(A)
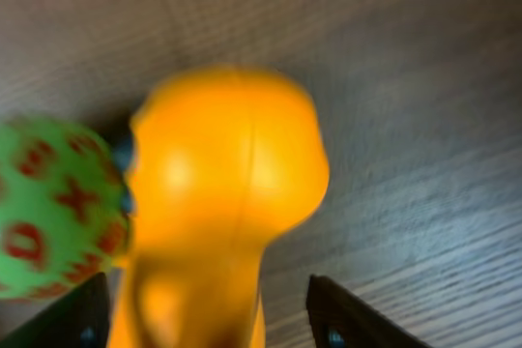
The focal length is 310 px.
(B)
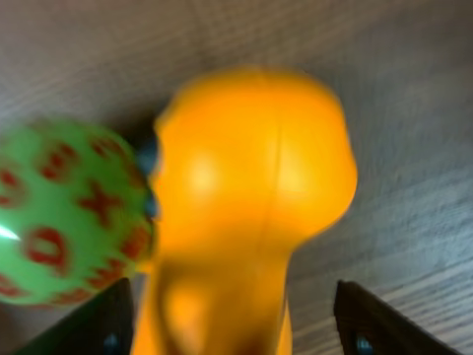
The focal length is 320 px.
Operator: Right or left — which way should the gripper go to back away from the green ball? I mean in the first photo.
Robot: right
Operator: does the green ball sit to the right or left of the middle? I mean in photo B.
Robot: left
